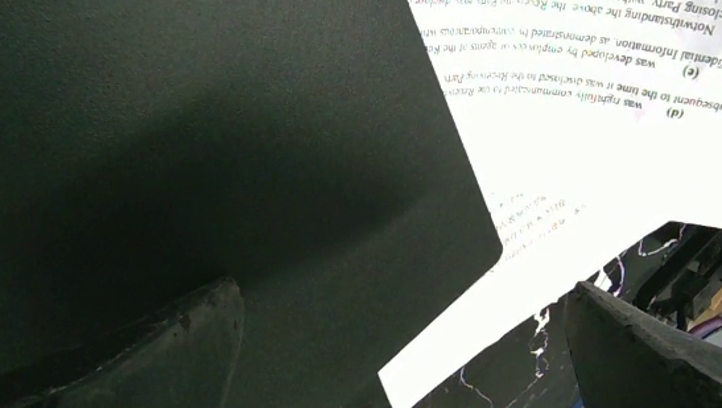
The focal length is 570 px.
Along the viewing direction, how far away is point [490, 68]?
16.9 centimetres.

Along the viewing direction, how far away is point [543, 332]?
26.1 centimetres.

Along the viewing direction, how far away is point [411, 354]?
21.0 centimetres.

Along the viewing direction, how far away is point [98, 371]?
8.8 centimetres.

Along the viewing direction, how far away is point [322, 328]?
17.7 centimetres.

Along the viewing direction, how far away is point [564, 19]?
17.6 centimetres.

